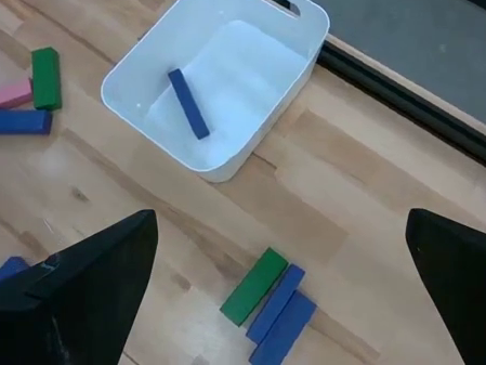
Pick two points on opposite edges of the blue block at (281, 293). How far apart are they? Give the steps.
Actual size ~ 7.5 cm
Opposite edges: (252, 339), (299, 267)
Apparent size = sqrt((299 - 252)**2 + (339 - 267)**2) = 86 px
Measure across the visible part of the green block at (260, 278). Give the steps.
Actual size ~ 7.4 cm
Opposite edges: (229, 318), (280, 254)
Apparent size = sqrt((280 - 229)**2 + (318 - 254)**2) = 82 px
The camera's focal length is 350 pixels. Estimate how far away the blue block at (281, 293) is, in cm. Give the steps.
Depth = focal length * actual size / apparent size = 350 * 7.5 / 86 = 30.5 cm
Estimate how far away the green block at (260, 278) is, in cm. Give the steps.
Depth = focal length * actual size / apparent size = 350 * 7.4 / 82 = 31.6 cm
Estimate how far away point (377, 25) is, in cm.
138.3
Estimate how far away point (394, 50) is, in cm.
134.9
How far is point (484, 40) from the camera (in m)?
1.353
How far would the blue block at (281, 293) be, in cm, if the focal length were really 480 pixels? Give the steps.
Depth = focal length * actual size / apparent size = 480 * 7.5 / 86 = 41.9 cm
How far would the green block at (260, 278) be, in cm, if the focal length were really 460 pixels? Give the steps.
Depth = focal length * actual size / apparent size = 460 * 7.4 / 82 = 41.5 cm
